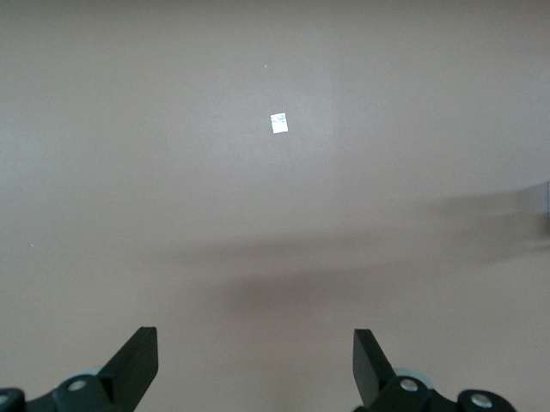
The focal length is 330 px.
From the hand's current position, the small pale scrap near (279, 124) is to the right.
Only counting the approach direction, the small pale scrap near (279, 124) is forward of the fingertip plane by 40.4 cm.
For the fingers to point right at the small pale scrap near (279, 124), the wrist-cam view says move up.
